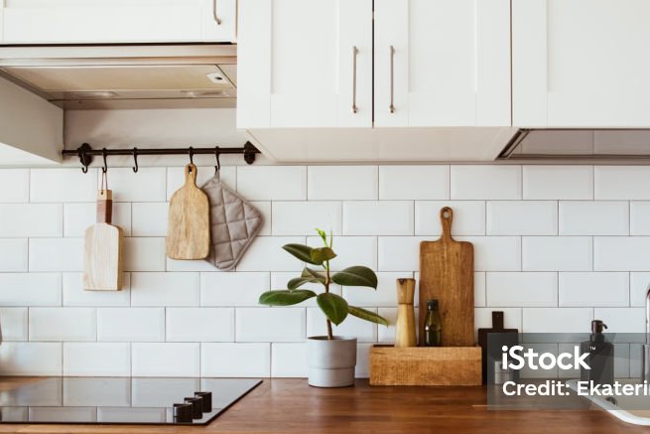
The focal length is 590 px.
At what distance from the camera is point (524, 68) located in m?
1.42

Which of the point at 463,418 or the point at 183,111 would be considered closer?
the point at 463,418

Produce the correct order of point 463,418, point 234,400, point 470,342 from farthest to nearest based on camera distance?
point 470,342, point 234,400, point 463,418

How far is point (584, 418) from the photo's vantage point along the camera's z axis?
1216 millimetres

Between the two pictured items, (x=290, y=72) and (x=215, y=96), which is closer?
(x=290, y=72)

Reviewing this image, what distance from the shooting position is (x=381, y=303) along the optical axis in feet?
5.99

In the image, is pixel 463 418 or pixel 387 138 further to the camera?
pixel 387 138

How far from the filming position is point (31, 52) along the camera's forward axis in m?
1.64

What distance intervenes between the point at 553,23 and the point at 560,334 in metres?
0.91

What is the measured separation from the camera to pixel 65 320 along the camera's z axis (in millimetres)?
1948

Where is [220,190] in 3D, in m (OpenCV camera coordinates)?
(-0.32, -0.08, 1.91)

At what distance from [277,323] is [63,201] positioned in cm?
79

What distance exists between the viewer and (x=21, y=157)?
1896 mm

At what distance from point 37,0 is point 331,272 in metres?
1.06

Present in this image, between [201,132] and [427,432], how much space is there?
4.03 feet

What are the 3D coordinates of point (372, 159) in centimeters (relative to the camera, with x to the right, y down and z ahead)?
(15, -18, 182)

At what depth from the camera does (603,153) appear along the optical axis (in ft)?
5.58

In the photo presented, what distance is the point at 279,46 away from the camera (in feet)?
4.92

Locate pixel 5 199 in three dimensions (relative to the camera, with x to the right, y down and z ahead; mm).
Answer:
(-1013, -51, 2009)

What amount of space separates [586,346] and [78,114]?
5.73ft

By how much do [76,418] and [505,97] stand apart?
1221 mm

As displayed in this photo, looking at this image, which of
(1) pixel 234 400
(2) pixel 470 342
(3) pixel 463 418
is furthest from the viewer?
(2) pixel 470 342

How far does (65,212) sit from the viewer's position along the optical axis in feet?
6.50
